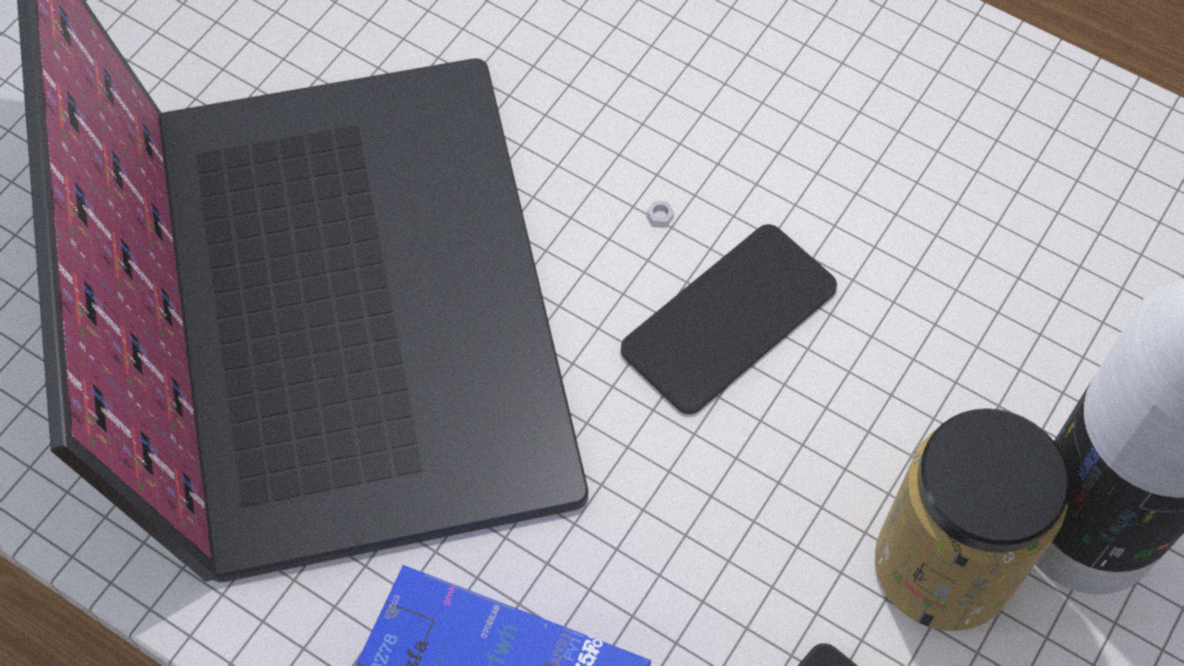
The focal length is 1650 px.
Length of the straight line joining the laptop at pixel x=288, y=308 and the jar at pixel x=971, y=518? 45.8 cm
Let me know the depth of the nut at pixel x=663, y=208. 111.3 cm
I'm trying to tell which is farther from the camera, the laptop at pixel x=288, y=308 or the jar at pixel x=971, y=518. the laptop
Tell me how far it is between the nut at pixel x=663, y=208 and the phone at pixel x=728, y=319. 9.6 cm
